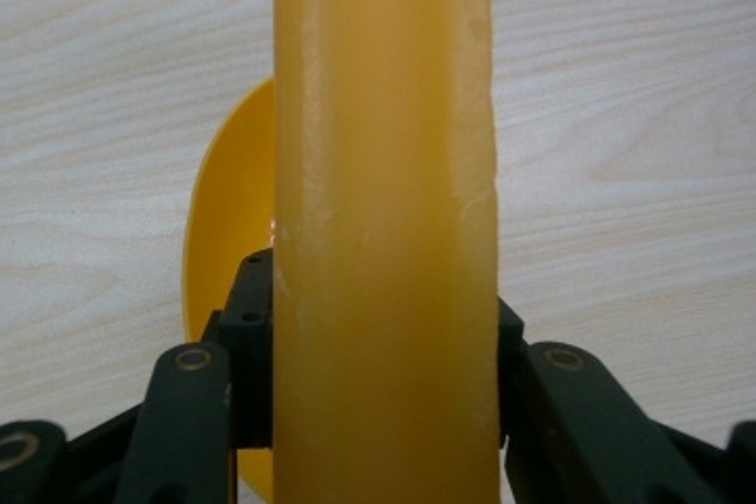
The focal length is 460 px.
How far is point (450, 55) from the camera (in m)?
0.07
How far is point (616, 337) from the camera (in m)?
0.18
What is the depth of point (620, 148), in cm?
19.7
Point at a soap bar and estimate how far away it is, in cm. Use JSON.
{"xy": [385, 387], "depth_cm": 6.3}
